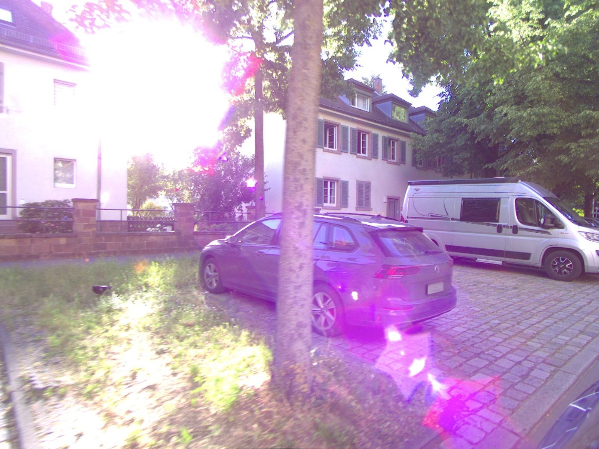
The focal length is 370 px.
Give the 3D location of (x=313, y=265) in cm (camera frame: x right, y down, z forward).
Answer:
(17, 49, 468)

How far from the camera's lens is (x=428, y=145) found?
18.5m

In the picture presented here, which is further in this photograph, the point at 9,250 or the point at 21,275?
the point at 9,250

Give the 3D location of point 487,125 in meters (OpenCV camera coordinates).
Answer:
(6.45, -3.27, 13.01)

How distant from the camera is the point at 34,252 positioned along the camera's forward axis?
9226 millimetres

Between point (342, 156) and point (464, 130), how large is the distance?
227 inches

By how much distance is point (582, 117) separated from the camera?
1017 cm

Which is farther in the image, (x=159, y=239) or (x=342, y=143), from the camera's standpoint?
(x=342, y=143)

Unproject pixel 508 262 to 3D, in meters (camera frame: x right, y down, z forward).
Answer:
(5.60, 0.99, 10.25)

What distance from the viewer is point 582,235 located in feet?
29.7

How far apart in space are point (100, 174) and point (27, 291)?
31.7 feet

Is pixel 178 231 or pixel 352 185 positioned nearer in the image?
pixel 178 231

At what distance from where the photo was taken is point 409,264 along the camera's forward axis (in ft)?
13.6

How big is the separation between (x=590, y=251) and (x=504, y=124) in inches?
225

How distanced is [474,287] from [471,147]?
1464 cm

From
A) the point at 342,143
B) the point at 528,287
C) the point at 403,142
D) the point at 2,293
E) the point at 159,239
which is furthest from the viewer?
the point at 403,142

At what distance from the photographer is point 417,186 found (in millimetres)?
12157

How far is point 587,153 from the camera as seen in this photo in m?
10.6

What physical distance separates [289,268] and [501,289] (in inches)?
197

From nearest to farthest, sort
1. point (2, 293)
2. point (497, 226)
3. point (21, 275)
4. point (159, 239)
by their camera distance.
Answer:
1. point (2, 293)
2. point (21, 275)
3. point (497, 226)
4. point (159, 239)

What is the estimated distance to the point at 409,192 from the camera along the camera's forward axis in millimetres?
12339

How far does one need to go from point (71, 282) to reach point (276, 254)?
11.4ft

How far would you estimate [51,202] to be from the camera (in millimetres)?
11954
